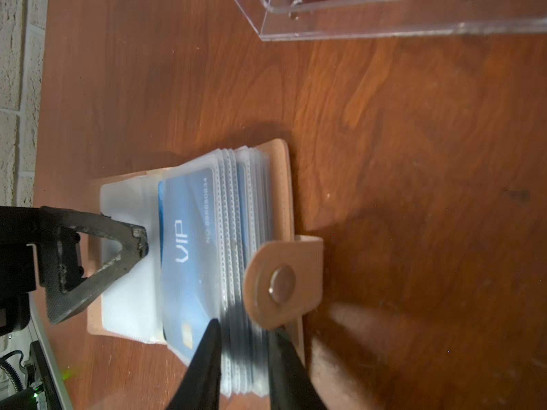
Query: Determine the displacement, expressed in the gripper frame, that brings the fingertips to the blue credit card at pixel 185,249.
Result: 3.0 centimetres to the left, 2.1 centimetres up, 2.4 centimetres forward
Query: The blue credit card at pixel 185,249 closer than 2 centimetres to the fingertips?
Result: no
